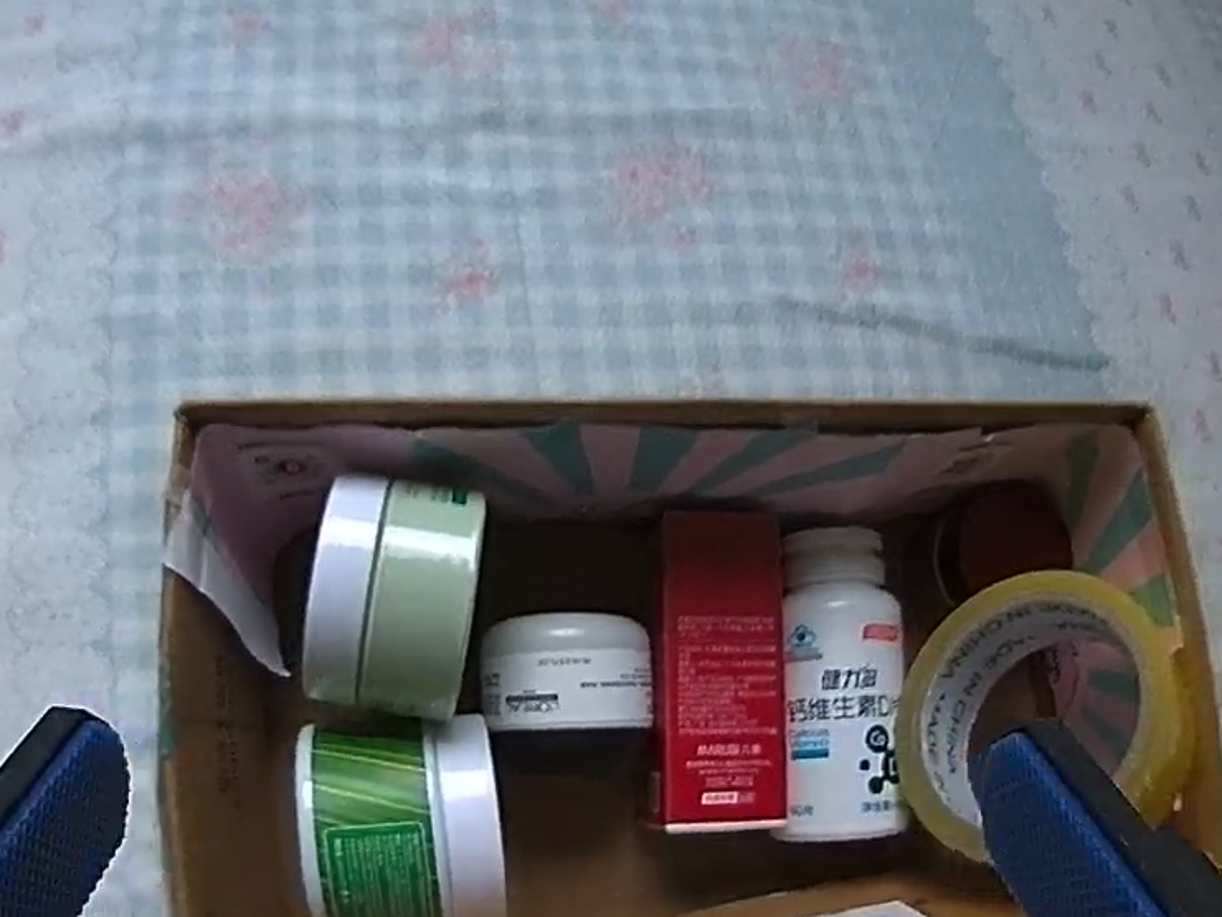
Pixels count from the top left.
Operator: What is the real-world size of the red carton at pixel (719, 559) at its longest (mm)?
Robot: 103 mm
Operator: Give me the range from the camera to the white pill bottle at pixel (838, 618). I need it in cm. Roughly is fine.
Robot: 32 cm
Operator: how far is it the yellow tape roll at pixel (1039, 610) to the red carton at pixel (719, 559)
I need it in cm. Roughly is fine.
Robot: 11 cm
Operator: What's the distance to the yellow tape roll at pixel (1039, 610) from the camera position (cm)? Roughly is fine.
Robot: 30 cm
